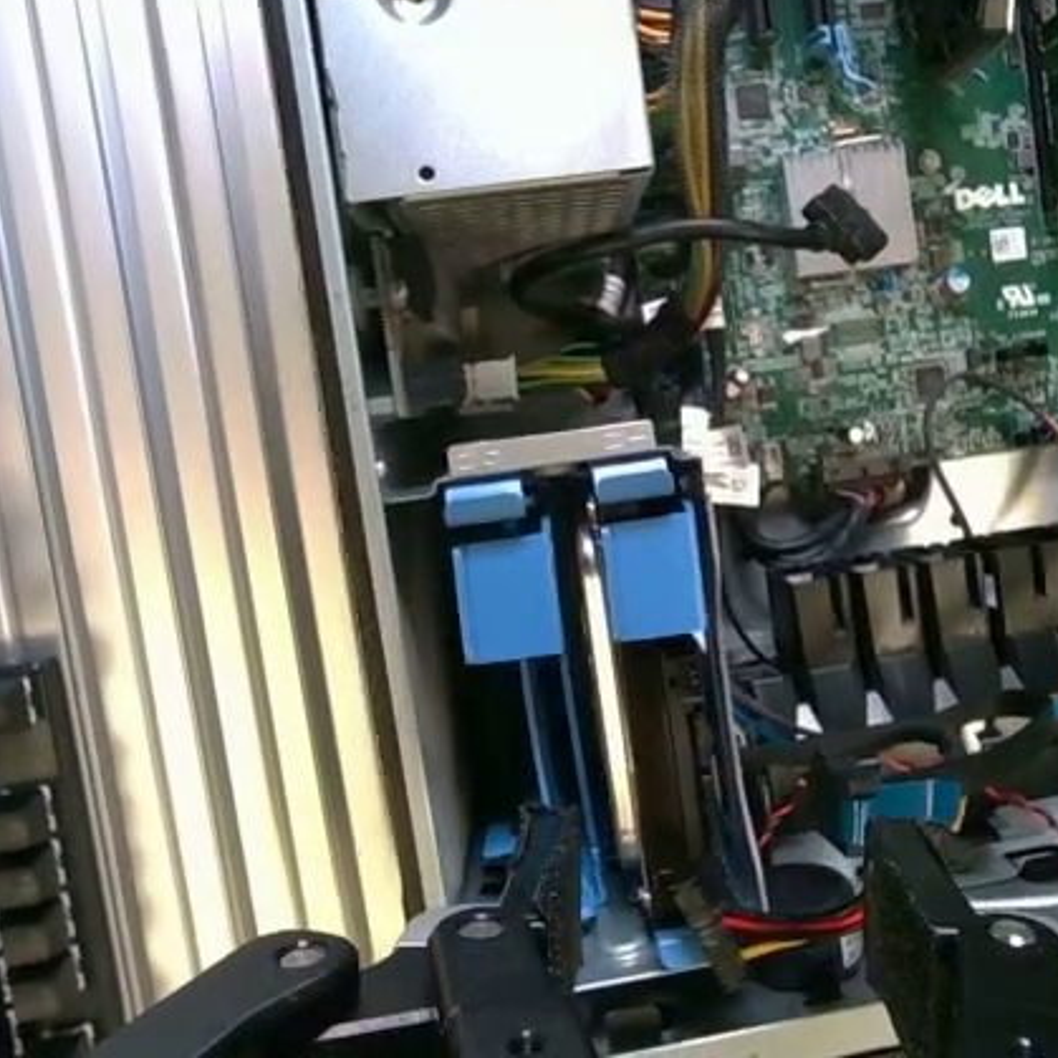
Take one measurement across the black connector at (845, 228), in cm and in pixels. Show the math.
True size ≈ 2.4 cm
Edges: (816, 195), (871, 258)
Size in the image = √((871 − 816)² + (258 − 195)²) = 84 px
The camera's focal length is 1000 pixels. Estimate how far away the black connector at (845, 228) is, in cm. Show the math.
Depth = focal length × true size ÷ size in the image = 1000 × 2.4 ÷ 84 = 28.6 cm
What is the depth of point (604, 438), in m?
0.21
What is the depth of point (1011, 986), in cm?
8.6
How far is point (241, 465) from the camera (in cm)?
36.4
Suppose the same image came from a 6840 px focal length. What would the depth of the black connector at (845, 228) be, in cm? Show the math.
Depth = focal length × true size ÷ size in the image = 6840 × 2.4 ÷ 84 = 195.4 cm
